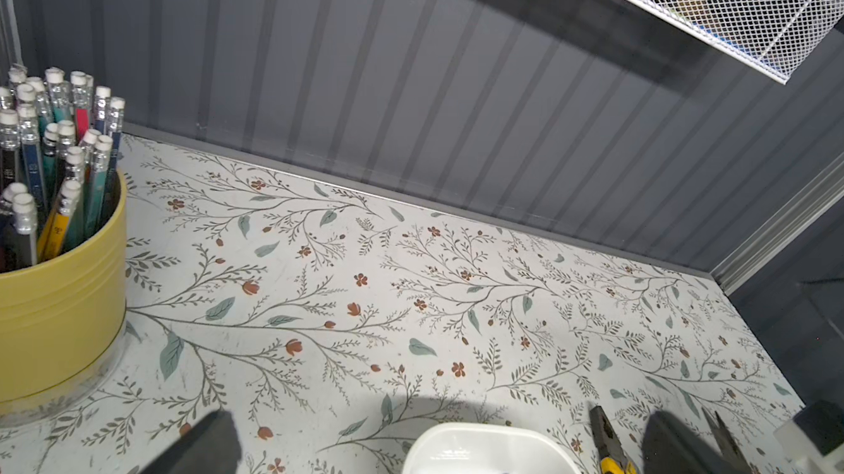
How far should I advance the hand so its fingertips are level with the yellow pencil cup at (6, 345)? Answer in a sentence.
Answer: To be level with the yellow pencil cup at (6, 345), the gripper must still advance 10.7 cm.
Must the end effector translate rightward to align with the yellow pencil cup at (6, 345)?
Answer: No.
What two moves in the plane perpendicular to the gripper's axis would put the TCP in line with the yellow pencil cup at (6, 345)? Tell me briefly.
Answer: Shift 23.2 cm left and 8.5 cm down.
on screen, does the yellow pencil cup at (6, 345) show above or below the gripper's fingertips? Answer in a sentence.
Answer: In the 2D image, the yellow pencil cup at (6, 345) is above the gripper's fingertips.
